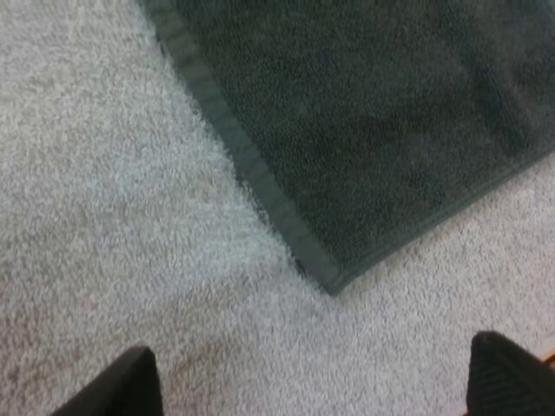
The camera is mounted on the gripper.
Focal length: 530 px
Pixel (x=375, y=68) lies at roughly 26 centimetres from the camera.
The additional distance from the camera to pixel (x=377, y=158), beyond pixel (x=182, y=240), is 4 centimetres.
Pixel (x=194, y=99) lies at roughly 23 centimetres from the camera.
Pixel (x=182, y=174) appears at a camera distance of 22 centimetres.
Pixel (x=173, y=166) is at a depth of 22 centimetres.
